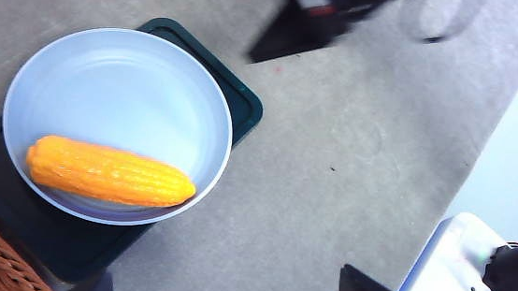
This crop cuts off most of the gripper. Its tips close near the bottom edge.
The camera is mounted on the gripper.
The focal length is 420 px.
how far away is the corn from the camera in this shot
Measure in cm. Reply in plain English. About 34.6cm from the camera.
Identify whether the corn is left or right of the gripper in the image. Reply in plain English. Pretty sure it's left.
